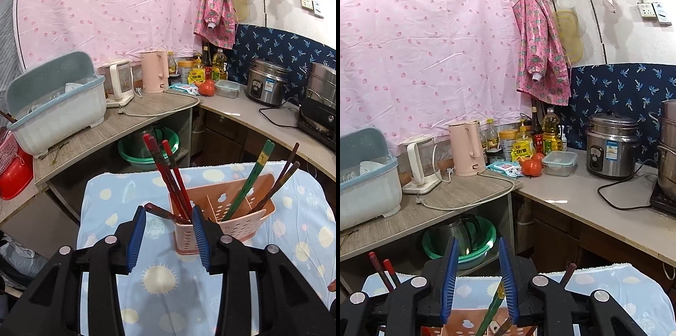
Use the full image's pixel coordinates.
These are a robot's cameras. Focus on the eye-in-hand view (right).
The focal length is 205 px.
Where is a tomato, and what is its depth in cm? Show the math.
Position in the image: (531, 166)
Edges: (521, 167), (541, 167)
Apparent size = 541 − 521 = 20 px
Real size ≈ 9.0 cm
Distance from the camera = focal length × real size ÷ apparent size = 205 × 9.0 ÷ 20 = 92.2 cm
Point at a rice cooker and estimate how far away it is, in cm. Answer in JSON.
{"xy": [612, 145], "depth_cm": 66.6}
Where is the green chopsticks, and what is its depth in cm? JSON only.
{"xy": [492, 307], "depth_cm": 22.3}
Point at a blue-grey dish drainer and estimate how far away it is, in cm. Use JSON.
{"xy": [352, 185], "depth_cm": 55.3}
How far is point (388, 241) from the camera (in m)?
0.568
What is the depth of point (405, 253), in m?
0.987
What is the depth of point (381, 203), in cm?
63.9
